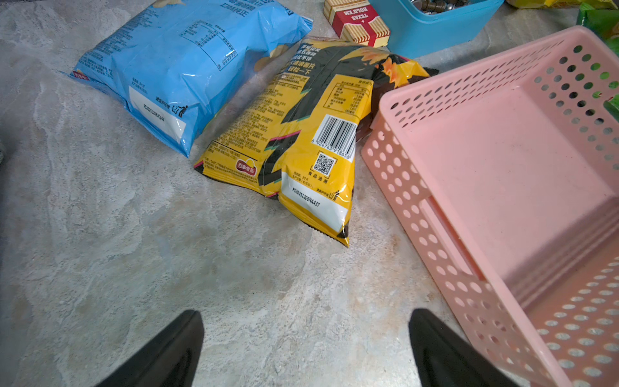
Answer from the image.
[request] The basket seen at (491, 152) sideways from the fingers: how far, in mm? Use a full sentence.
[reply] In the left-right direction, the basket seen at (491, 152) is displaced from the claw by 254 mm right.
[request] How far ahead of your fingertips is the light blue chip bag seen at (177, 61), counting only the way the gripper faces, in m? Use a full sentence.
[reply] To be level with the light blue chip bag seen at (177, 61), the gripper must still advance 0.158 m.
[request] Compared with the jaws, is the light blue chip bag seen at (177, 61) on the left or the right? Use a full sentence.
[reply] With respect to the fingers, the light blue chip bag seen at (177, 61) is located on the left.
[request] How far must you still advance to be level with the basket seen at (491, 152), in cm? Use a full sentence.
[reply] Along where the gripper points, the separation between its tips and the basket seen at (491, 152) is 22.8 cm.
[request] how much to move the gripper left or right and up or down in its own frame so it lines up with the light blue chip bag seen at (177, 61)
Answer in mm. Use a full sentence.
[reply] Aligning the claw with the light blue chip bag seen at (177, 61) in gripper coordinates takes 112 mm left and 102 mm up.
